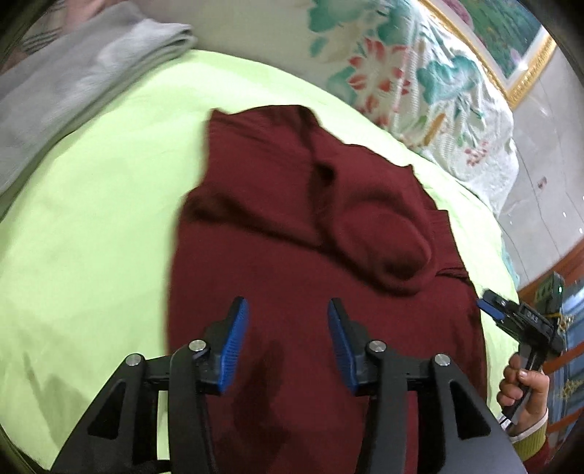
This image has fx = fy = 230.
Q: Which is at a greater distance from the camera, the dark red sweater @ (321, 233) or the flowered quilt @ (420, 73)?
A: The flowered quilt
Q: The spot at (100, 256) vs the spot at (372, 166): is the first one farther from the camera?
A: No
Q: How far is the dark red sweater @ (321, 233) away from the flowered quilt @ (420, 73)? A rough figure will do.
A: 51 centimeters
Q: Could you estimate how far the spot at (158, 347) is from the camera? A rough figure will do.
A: 12 centimeters
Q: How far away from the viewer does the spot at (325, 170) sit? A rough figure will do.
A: 26 centimeters
